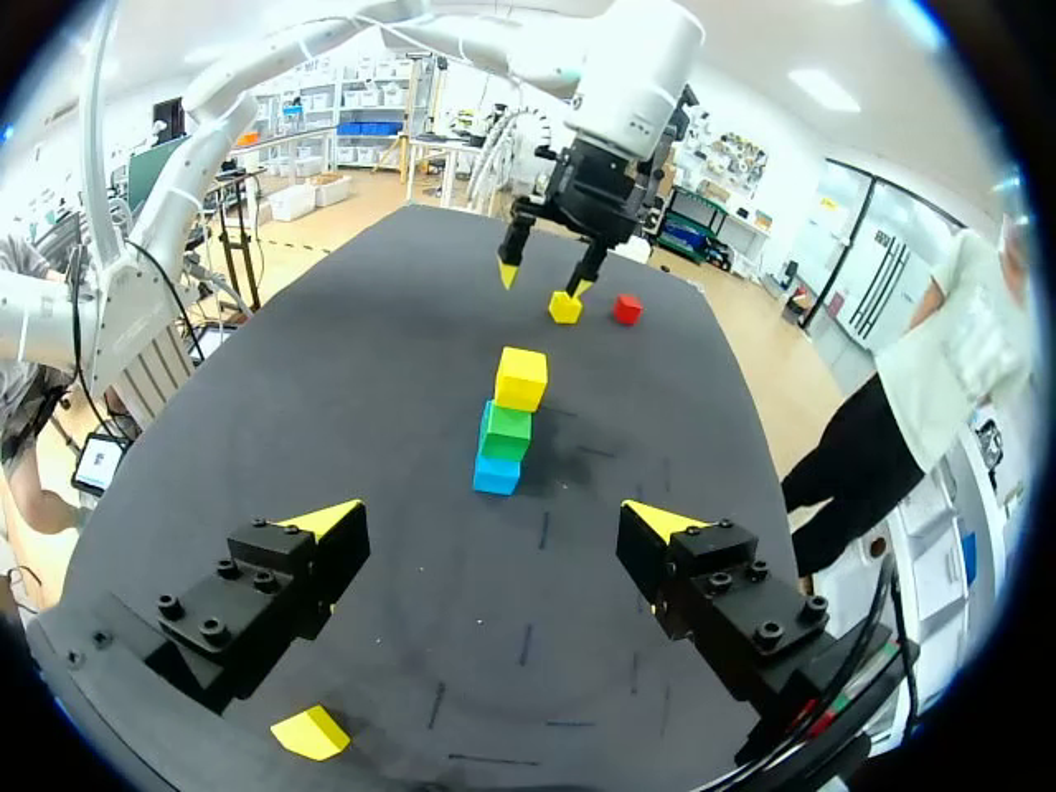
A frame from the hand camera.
Determine the physical width of the yellow cube at x=522, y=370. Answer: ~3.2 centimetres
What is the direct line distance between the green cube at x=504, y=428 and the yellow cube at x=522, y=370? Answer: ~4.0 centimetres
Depth estimate for the yellow cube at x=522, y=370, please. Answer: ~23.1 centimetres
